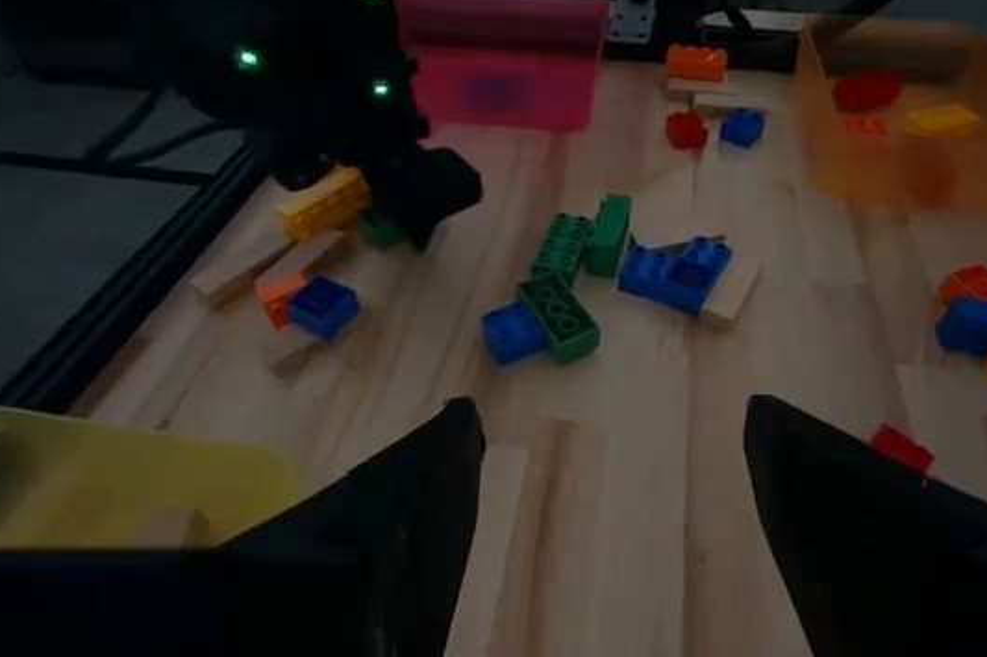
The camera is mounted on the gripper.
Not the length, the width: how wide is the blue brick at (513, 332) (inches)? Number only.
1.5
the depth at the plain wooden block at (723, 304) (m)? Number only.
0.421
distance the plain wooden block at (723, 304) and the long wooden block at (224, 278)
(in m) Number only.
0.361
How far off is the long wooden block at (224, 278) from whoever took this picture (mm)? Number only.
436
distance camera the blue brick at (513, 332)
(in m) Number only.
0.395
